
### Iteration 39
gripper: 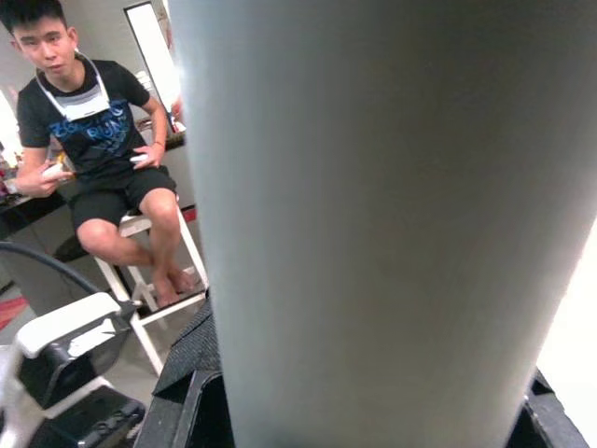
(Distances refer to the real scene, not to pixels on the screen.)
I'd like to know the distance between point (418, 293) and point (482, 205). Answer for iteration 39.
0.5 inches
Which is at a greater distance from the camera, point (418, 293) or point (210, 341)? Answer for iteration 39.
Point (210, 341)

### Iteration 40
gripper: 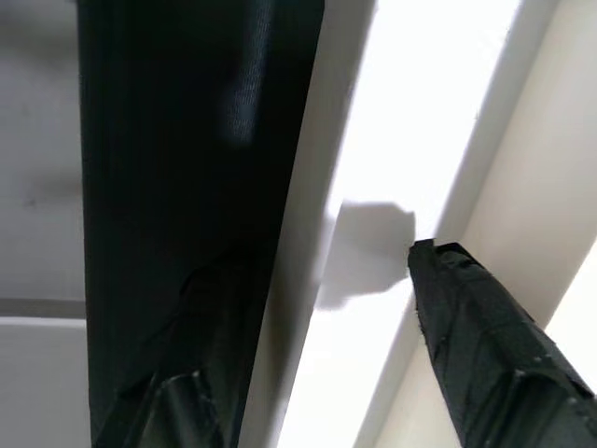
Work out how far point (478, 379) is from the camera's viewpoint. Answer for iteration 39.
2.2 inches
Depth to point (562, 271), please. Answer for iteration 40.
3.2 inches
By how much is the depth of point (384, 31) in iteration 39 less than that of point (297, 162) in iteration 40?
2.3 inches
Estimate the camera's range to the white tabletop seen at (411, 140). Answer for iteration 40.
3.8 inches
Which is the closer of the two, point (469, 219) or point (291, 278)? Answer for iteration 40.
Point (291, 278)
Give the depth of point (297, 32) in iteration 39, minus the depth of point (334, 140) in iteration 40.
-1.1 inches
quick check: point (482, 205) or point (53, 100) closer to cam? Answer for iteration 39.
Point (482, 205)
